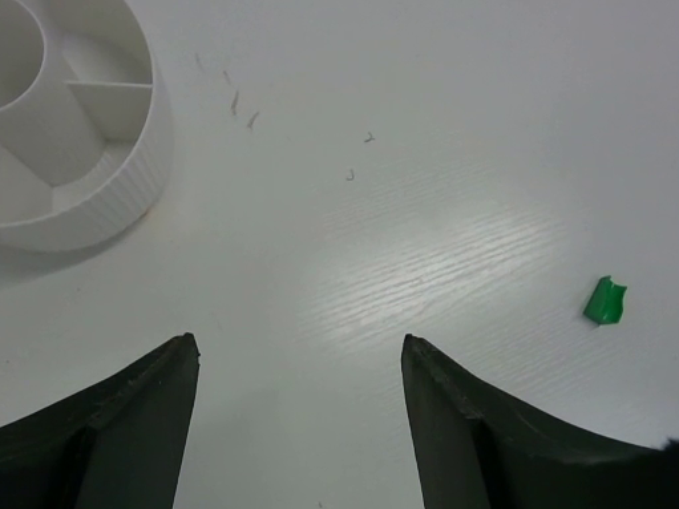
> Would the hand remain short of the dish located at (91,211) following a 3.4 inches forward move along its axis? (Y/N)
Y.
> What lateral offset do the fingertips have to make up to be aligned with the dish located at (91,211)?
It's 10.9 centimeters to the left.
